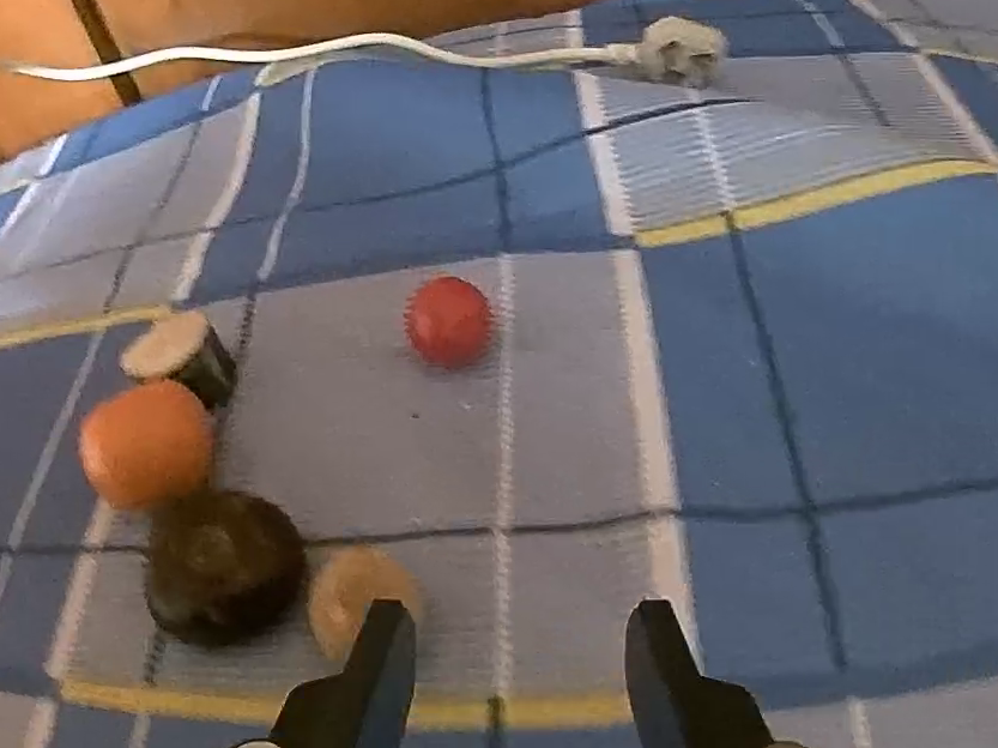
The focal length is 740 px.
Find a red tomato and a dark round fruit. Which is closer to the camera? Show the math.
Red tomato: at (449, 321), depth ≈ 21.1 cm
Dark round fruit: at (223, 565), depth ≈ 16.7 cm
Compare the depths: 16.7 < 21.1
Closer: dark round fruit
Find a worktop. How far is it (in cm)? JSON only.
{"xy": [894, 426], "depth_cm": 18.2}
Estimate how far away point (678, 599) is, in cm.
16.4
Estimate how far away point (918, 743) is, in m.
0.131
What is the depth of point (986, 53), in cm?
29.6
